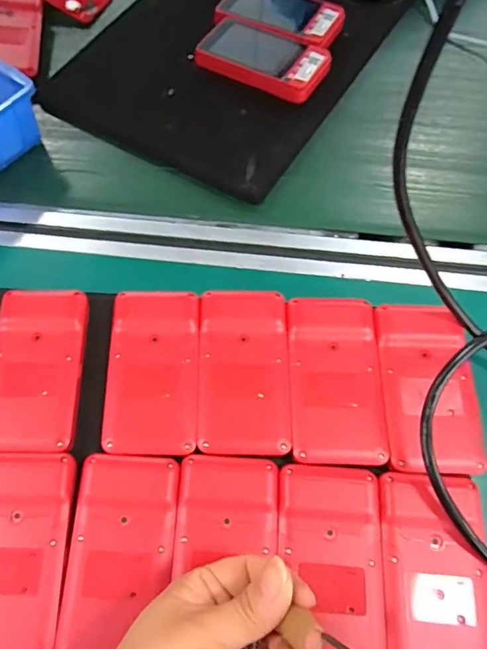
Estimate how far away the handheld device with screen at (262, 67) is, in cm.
46.1
